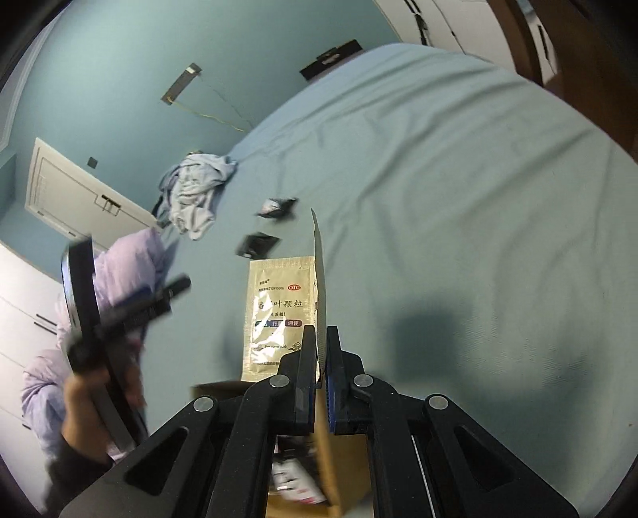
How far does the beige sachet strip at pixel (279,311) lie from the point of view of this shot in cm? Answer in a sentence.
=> The depth at the beige sachet strip at pixel (279,311) is 13.8 cm.
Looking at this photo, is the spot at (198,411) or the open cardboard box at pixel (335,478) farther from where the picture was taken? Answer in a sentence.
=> Between the spot at (198,411) and the open cardboard box at pixel (335,478), the more distant from the lens is the open cardboard box at pixel (335,478).
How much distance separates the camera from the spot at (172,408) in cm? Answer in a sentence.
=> Measured from the camera, the spot at (172,408) is 38.4 cm away.
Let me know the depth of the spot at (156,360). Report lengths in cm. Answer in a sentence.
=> Looking through the camera, the spot at (156,360) is about 50.1 cm away.
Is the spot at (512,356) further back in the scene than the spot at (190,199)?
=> no
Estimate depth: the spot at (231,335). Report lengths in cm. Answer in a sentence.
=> The camera sees the spot at (231,335) at a depth of 35.4 cm.
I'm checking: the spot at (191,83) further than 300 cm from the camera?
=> no
